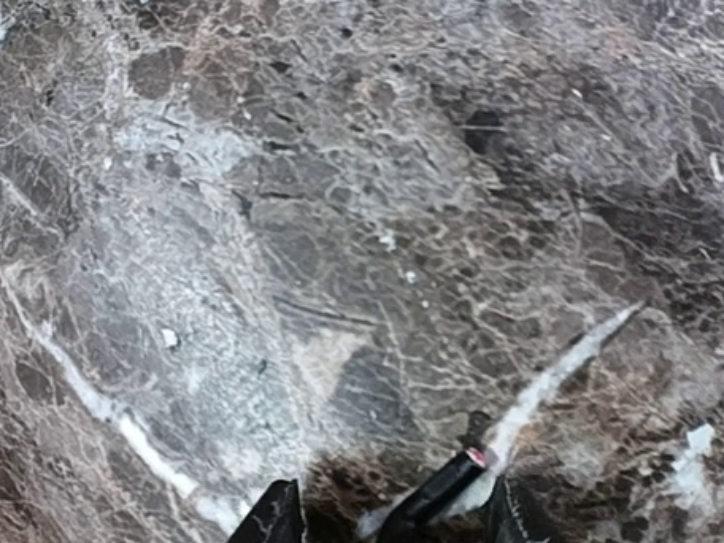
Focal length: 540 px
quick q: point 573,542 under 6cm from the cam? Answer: No
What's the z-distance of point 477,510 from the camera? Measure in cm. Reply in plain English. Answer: The camera is 9.9cm from point 477,510.
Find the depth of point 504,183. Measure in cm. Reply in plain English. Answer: About 10.7cm.
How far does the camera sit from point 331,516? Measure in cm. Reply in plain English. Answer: Approximately 10.4cm.
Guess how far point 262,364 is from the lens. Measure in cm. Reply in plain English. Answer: Roughly 11.1cm from the viewpoint.
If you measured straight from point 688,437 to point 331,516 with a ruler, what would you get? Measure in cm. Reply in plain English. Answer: About 7.4cm.
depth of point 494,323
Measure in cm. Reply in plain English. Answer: I'd estimate 10.3cm.
